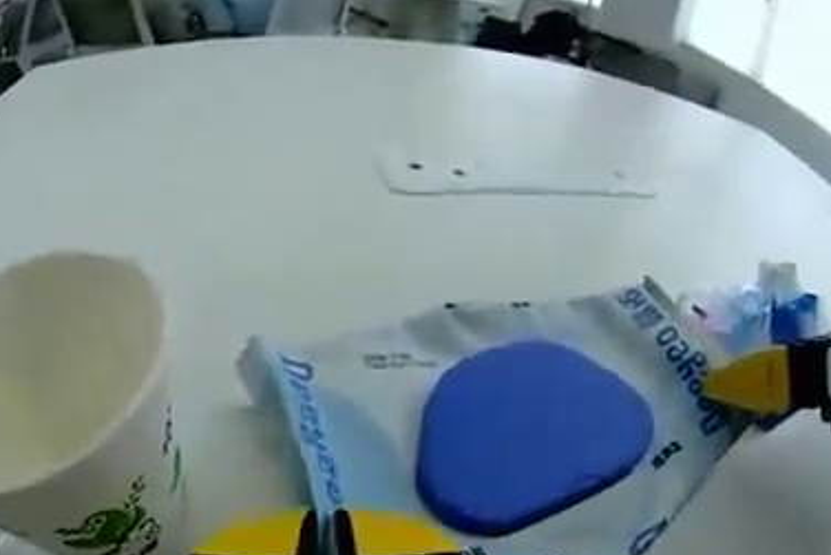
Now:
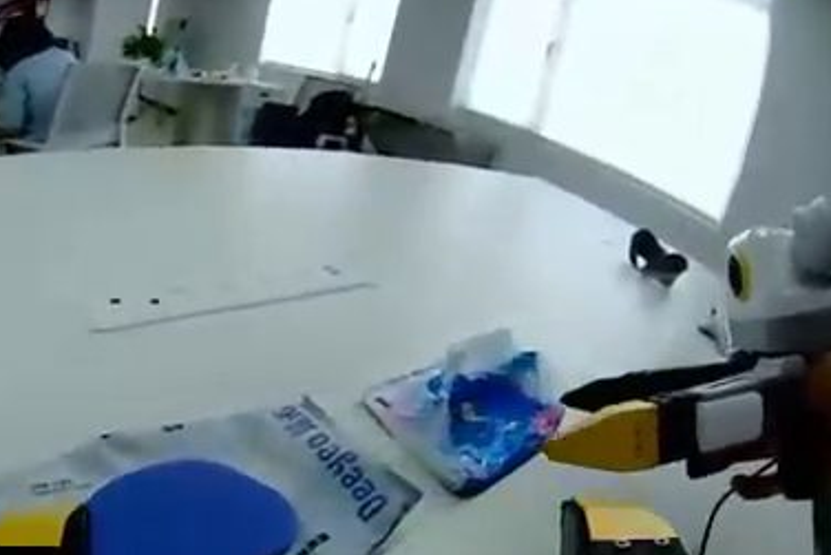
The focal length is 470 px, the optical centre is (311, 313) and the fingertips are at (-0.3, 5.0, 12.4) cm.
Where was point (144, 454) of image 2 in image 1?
[491, 332]
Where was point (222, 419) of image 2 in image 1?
[566, 301]
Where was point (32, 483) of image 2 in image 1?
[365, 353]
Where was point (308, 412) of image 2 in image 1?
[654, 299]
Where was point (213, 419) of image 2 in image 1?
[557, 300]
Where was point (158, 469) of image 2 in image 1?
[509, 350]
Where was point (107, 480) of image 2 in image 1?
[456, 359]
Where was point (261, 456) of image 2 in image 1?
[614, 347]
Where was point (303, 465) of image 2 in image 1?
[654, 363]
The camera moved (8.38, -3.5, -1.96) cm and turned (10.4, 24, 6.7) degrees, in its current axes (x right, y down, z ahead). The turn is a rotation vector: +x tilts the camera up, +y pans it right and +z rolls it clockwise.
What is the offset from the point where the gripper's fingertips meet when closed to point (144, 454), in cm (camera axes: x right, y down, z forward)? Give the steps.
Match in image 1: (491, 332)
Lens distortion: too large to triangulate
Depth: about 22.7 cm
Right of the camera: about -8.7 cm
Down from the camera: about 7.3 cm
Offset = (right, down, depth) - fingertips = (-8.7, 7.3, 22.7) - (-0.3, 5.0, 12.4) = (-8.4, 2.3, 10.3) cm
Would closing now pinch that exact spot? no
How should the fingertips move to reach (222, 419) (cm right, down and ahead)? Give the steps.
Match in image 1: (566, 301)
Lens distortion: too large to triangulate
Depth: about 26.3 cm
Right of the camera: about -5.2 cm
Down from the camera: about 6.1 cm
Offset = (right, down, depth) - fingertips = (-5.2, 6.1, 26.3) - (-0.3, 5.0, 12.4) = (-4.9, 1.1, 13.9) cm
Would closing now pinch that exact spot? no
